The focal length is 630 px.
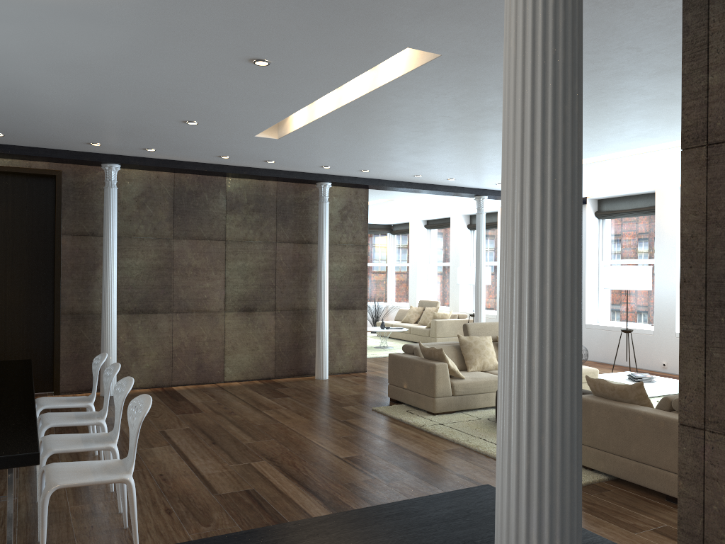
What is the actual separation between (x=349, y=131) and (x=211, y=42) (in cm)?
256

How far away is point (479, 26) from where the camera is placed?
3628 millimetres

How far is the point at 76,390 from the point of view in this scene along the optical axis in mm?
7937

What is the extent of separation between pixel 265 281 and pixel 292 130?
3.24m

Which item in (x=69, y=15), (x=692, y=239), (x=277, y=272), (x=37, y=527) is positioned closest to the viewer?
(x=692, y=239)

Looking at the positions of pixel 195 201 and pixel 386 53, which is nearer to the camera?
pixel 386 53

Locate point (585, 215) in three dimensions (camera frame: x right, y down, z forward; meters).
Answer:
(4.15, -1.04, 11.65)

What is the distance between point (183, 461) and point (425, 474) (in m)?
1.99

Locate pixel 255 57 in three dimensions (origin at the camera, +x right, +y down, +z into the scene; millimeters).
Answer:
(-712, -1431, 4194)

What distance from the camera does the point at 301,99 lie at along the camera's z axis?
17.0 feet

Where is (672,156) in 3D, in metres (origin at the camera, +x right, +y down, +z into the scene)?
(3.69, -1.38, 7.46)

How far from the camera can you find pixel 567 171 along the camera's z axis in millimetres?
1247

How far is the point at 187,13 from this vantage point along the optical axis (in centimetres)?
349

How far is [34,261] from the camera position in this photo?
7.92 meters

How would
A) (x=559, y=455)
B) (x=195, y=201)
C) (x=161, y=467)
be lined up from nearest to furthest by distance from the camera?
(x=559, y=455) < (x=161, y=467) < (x=195, y=201)

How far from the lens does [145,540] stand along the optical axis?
12.0 ft

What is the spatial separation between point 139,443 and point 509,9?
539cm

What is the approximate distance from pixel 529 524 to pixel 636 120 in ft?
17.6

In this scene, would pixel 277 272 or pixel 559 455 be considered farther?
pixel 277 272

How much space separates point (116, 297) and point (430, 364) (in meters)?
4.04

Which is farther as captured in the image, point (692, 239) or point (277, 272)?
point (277, 272)

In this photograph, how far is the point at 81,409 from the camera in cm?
705

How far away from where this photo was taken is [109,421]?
6.50 metres
